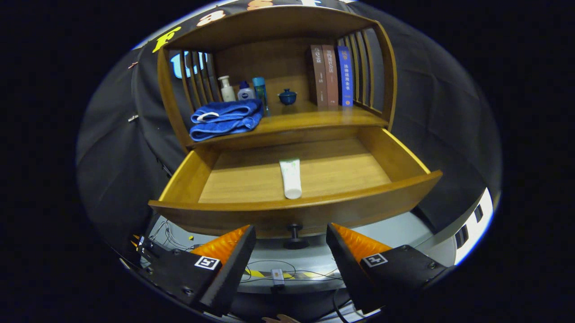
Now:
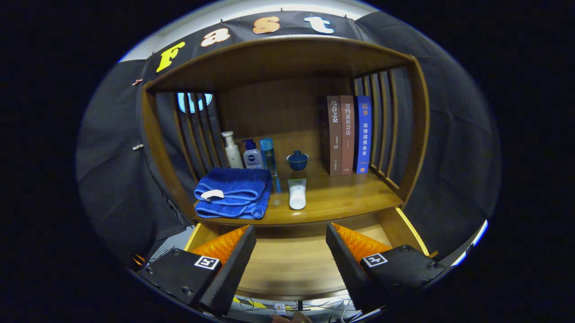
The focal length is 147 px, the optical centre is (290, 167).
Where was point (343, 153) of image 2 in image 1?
[328, 87]
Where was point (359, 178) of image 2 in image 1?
[345, 108]
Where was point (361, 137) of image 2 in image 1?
[343, 75]
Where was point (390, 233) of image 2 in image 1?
[381, 158]
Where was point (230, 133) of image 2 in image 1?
[226, 77]
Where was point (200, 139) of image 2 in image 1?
[199, 84]
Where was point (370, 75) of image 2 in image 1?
[349, 35]
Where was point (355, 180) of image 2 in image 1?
[341, 109]
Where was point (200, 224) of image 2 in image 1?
[193, 151]
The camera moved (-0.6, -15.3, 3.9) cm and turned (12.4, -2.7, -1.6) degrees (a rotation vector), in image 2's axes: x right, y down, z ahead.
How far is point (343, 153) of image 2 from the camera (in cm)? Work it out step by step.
Match in image 1: (328, 87)
Lens distortion: too large to triangulate
Depth ≈ 40.7 cm
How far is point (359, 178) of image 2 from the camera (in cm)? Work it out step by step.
Match in image 1: (345, 108)
Lens distortion: too large to triangulate
Depth ≈ 40.1 cm
